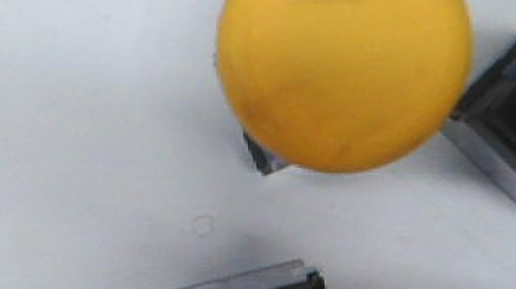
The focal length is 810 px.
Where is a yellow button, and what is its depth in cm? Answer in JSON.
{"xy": [345, 37], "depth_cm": 12.0}
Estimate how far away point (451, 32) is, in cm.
12.0
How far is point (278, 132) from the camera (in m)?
0.122
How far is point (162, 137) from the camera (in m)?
0.195
